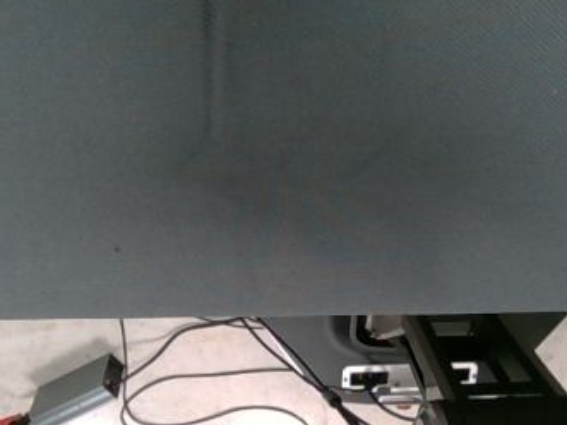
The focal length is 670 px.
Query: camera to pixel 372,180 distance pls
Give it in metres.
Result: 0.212
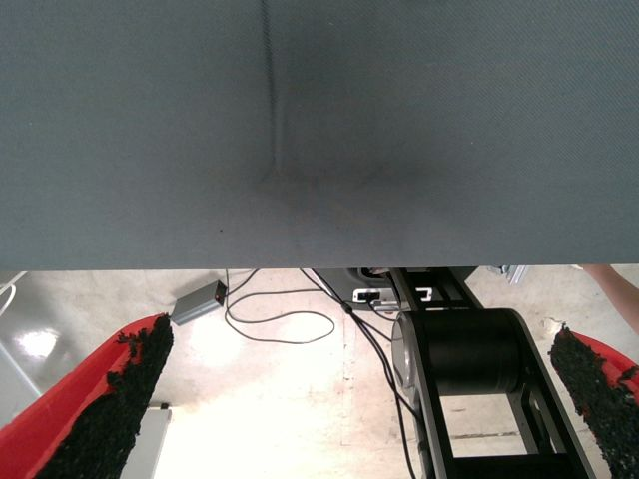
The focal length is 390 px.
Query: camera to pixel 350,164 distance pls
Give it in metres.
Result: 0.202
